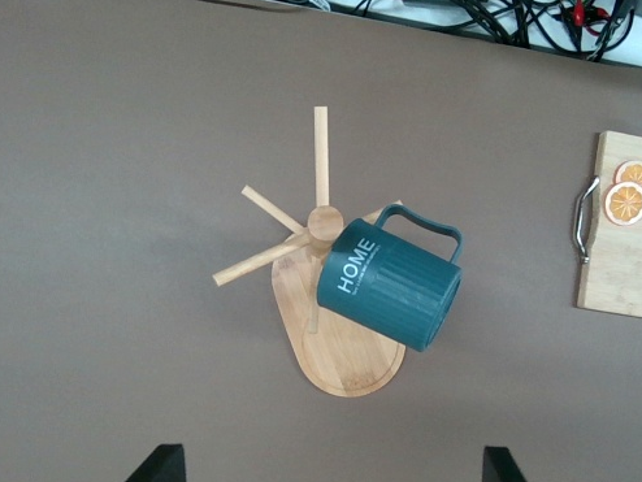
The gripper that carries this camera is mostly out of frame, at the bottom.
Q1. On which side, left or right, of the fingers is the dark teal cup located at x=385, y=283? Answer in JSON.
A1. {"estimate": "right"}

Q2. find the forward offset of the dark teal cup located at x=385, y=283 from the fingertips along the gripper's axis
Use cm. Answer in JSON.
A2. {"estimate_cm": 22.5}

